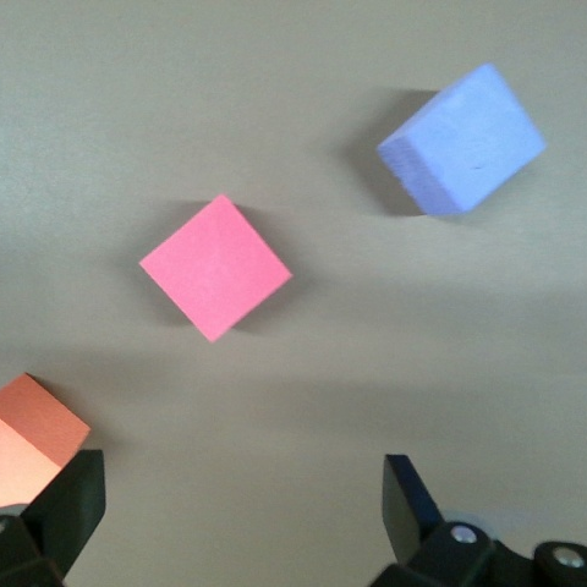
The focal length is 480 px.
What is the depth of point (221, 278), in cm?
26.2
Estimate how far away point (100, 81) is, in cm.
29.8
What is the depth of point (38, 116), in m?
0.30
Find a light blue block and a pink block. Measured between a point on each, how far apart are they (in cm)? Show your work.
Light blue block: at (472, 137), depth ≈ 26.3 cm
Pink block: at (214, 268), depth ≈ 26.1 cm
Gap in the image plane ≈ 16.1 cm
Depth gap = 26.3 - 26.1 = 0.2 cm
Distance = √(gap in the image plane² + depth gap²) = √(16.1² + 0.2²) = 16.1 cm
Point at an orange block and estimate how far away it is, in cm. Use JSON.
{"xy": [21, 434], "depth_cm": 26.8}
